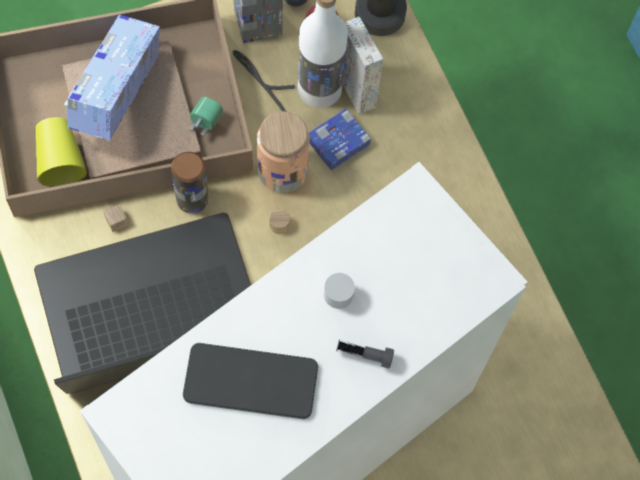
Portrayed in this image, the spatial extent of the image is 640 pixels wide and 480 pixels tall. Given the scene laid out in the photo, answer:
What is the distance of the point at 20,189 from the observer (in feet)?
7.430

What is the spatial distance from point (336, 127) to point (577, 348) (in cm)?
53.8

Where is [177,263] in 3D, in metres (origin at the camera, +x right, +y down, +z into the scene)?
(-0.230, 0.038, 2.217)

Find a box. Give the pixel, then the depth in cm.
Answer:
(113, 77), 219.7 cm

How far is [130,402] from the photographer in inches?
64.72

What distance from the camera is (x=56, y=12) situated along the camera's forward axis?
3.140 m

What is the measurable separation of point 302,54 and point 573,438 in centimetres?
74.3

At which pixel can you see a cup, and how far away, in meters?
(57, 154), 2.206 meters

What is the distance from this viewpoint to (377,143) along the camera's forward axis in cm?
232.2

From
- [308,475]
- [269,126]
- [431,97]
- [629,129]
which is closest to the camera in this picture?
[308,475]

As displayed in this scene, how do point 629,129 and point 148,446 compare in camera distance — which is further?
point 629,129

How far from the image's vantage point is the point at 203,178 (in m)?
2.163

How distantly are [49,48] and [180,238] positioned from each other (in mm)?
423

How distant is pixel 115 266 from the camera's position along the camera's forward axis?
7.254 feet

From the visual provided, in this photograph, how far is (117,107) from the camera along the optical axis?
2.183 meters

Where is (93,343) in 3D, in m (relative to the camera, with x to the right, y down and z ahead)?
(-0.356, 0.163, 2.161)

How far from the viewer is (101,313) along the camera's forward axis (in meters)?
2.180

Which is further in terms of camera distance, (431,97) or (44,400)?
(44,400)

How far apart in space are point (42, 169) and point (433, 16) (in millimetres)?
1262
